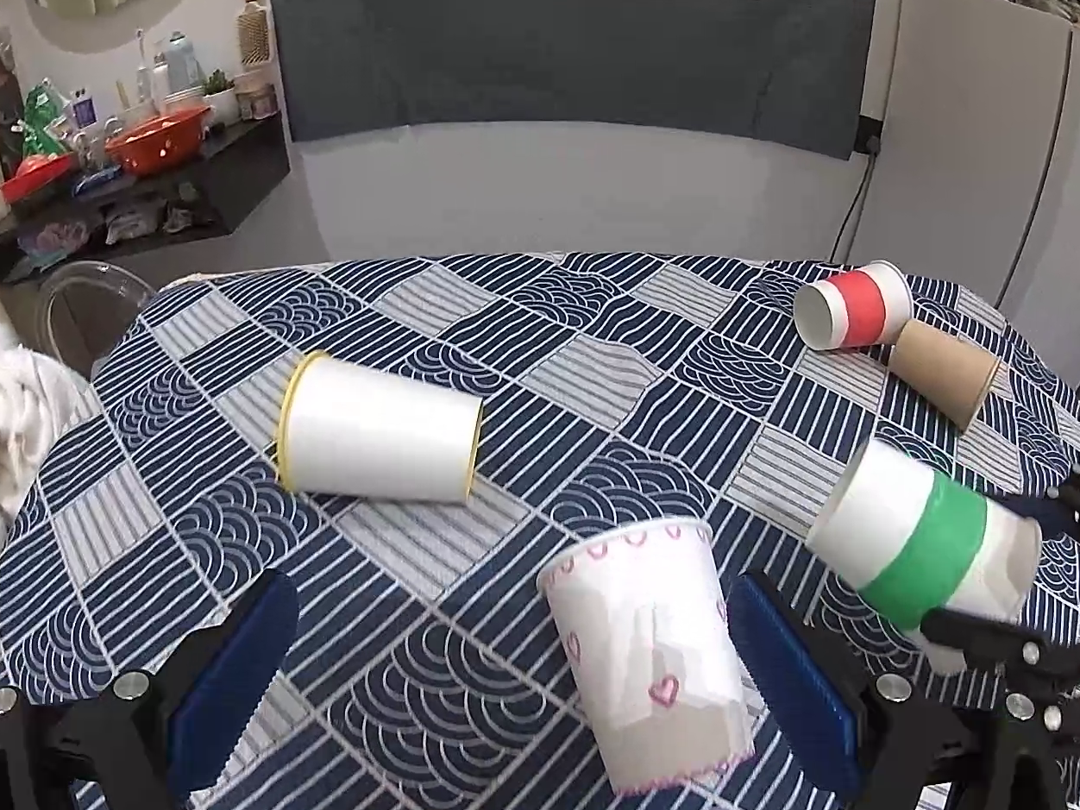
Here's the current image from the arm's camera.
### What does the yellow-lined cup at (x=355, y=430) measure lengthwise?
~9.3 cm

### distance from the yellow-lined cup at (x=355, y=430) to the brown cup at (x=940, y=364)?
~40.4 cm

### Along the viewing direction, how far away is the yellow-lined cup at (x=355, y=430)?
~23.5 cm

### How much jaw opening does the yellow-lined cup at (x=355, y=430) require?
~6.1 cm

